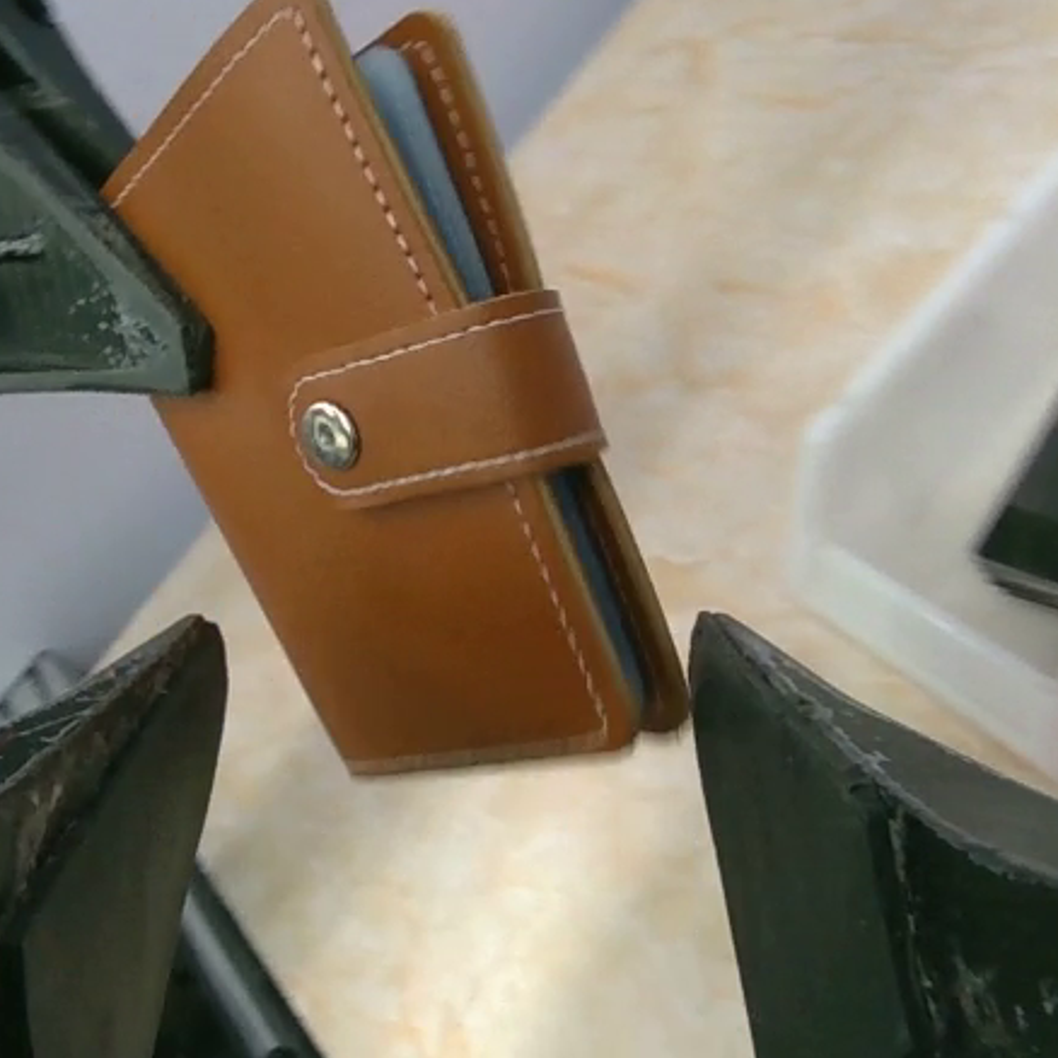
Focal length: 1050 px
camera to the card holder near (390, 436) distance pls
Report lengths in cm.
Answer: 13.7 centimetres or so.
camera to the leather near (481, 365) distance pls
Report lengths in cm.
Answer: 12.6 centimetres or so.
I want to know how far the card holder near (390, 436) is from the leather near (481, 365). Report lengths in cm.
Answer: About 1.8 centimetres, straight-line.
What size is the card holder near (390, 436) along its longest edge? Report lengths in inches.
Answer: around 4.1 inches
